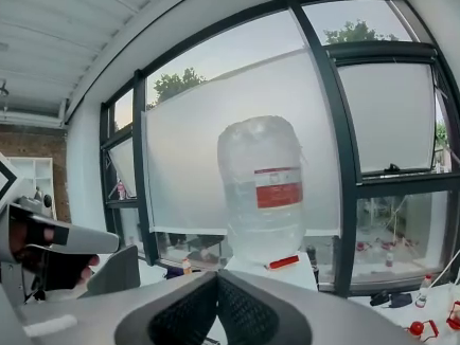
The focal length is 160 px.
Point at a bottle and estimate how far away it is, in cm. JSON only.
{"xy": [258, 150], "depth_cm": 39.2}
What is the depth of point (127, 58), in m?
1.26
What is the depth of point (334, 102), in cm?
67.8
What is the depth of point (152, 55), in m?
1.29
